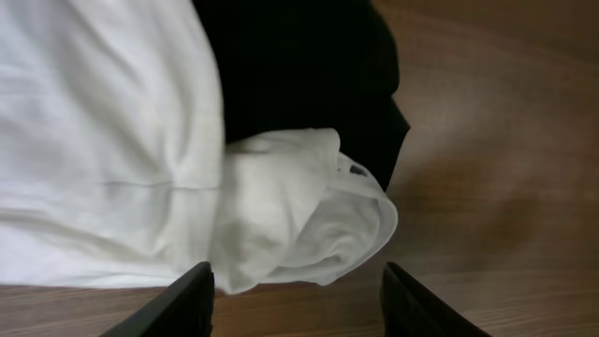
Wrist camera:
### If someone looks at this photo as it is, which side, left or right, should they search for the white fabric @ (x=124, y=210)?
left

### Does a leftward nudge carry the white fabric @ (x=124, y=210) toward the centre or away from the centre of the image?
away from the centre

